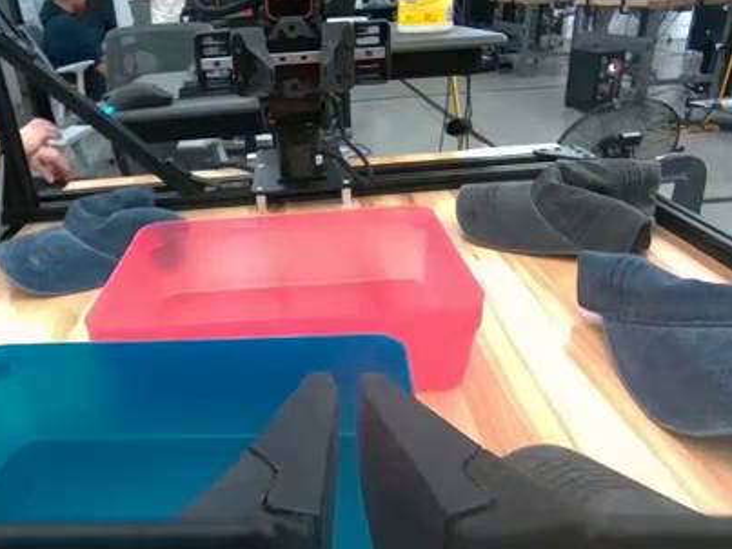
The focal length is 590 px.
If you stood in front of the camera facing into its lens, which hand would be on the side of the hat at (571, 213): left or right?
left
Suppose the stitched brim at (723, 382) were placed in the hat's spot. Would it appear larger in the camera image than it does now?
no
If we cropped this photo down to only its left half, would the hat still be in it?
no
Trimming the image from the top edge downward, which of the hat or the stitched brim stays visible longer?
the stitched brim
